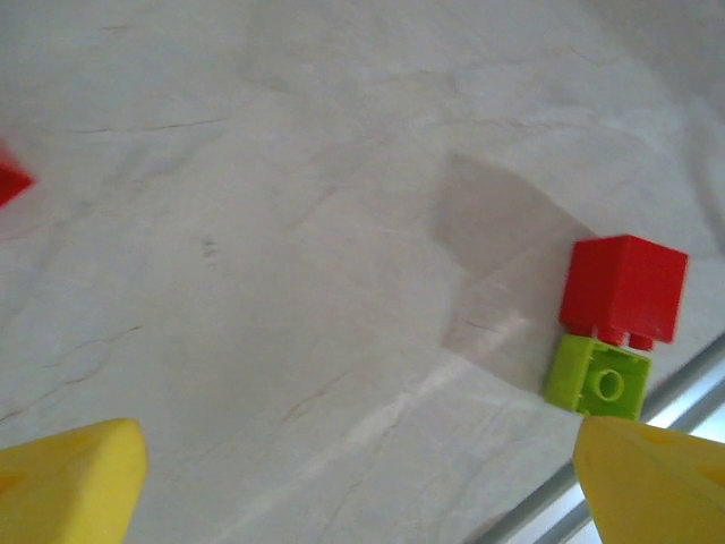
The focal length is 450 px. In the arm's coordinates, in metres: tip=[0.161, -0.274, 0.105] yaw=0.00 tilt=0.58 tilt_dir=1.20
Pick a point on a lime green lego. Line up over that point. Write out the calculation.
Lime green lego: pixel (597, 379)
Going straight down, the gripper lands at: (307, 378)
Offset right in the image ≈ 0.117 m
Offset up in the image ≈ -0.002 m
Image right, in the arm's axes = (cos(yaw), sin(yaw)) = (cos(0.00), sin(0.00)) = (1.000, 0.000)
Image up, in the arm's axes = (-sin(yaw), cos(yaw)) = (0.000, 1.000)
Move = offset right · image right + offset up · image up = 0.117 · (1.000, 0.000) + (-0.002) · (0.000, 1.000) = (0.117, -0.002) m
New position = tip + move = (0.161, -0.274) + (0.117, -0.002) = (0.278, -0.276) m
Length of the move = √(0.117² + (-0.002)²) = 0.117 m
Lined up already (within 0.02 m)? 0.117 ≥ 0.02, so no
